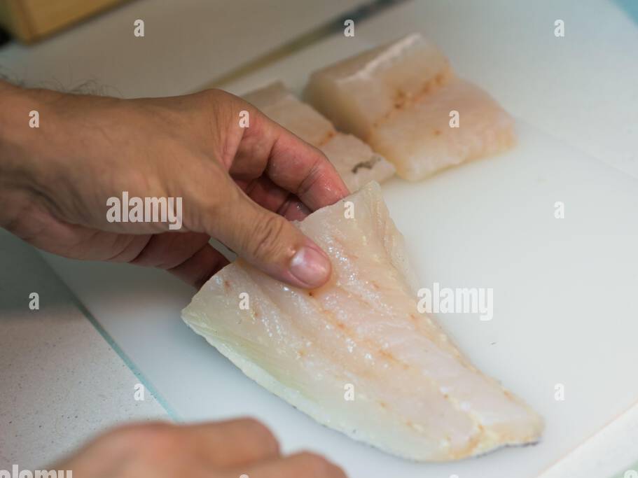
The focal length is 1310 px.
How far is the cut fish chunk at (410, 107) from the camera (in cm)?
67.5
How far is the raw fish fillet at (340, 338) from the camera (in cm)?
53.5
